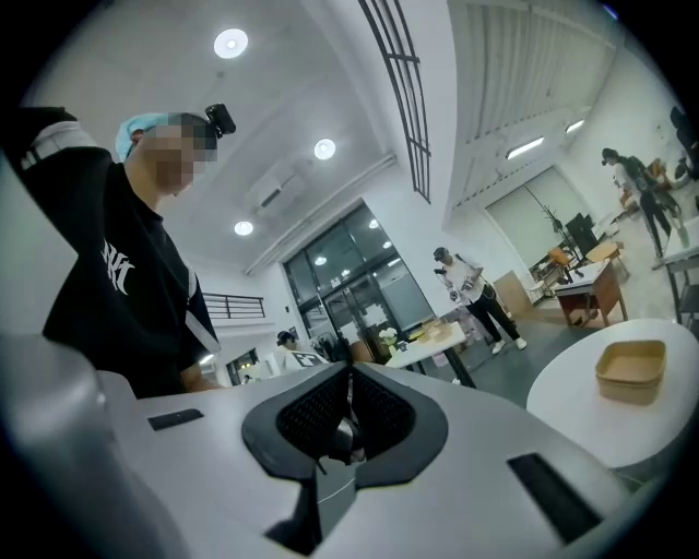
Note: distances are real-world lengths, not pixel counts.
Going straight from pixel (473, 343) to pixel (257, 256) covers 657 cm.
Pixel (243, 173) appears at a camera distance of 309 cm.
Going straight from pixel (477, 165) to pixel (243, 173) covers 498 cm.
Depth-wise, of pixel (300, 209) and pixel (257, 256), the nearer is pixel (300, 209).
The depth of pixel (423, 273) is 354 cm.
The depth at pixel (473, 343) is 248 cm.
